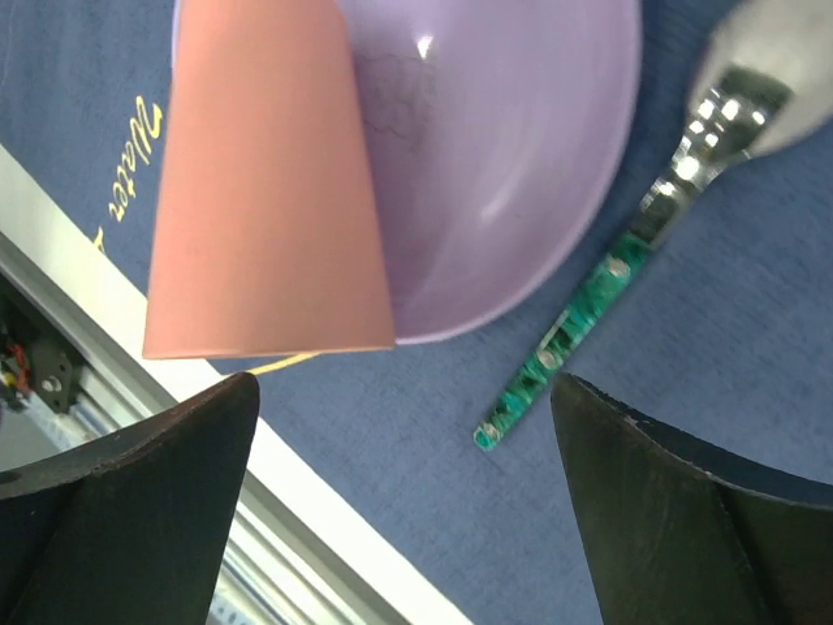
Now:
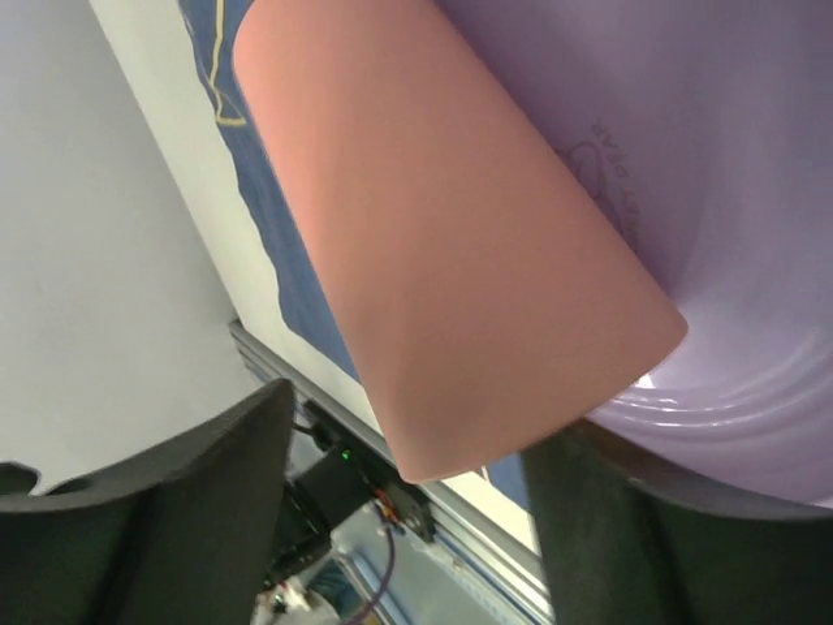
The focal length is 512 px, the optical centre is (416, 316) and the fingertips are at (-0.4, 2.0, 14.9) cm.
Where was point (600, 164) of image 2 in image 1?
[418, 78]
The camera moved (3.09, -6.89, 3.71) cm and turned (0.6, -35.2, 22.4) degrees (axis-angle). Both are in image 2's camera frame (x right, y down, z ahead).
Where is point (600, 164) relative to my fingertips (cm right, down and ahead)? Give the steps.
In image 1: (418, 78)
Lens distortion: small
Corrected for the turn = (418, 78) rotated by (-0.6, 35.2, -22.4) degrees = (651, 1)
Disparity in y = 1 - 164 = -163 px
Pixels from centre = 1 - 316 = -315 px
Depth = (focal length × move down - pixels from centre × move ahead) / disparity = (512 × (-6.89) - (-315) × 3.71) / (-163) = (-3527.68 - (-1168.65)) / (-163) = -2359.03 / (-163) = 14.5 cm
Right of the camera = (x - centre x) × depth / focal length = (600 - 416) × 14.5 / 512 = 5.2 cm
Down from the camera = (y - centre y) × depth / focal length = (164 - 316) × 14.5 / 512 = -4.3 cm
From the fingertips = (right, down, depth) - fingertips = (5.2, -4.3, 14.5) - (-0.4, 2.0, 14.9) = (5.6, -6.3, -0.4) cm
Would closing now pinch that exact spot? no
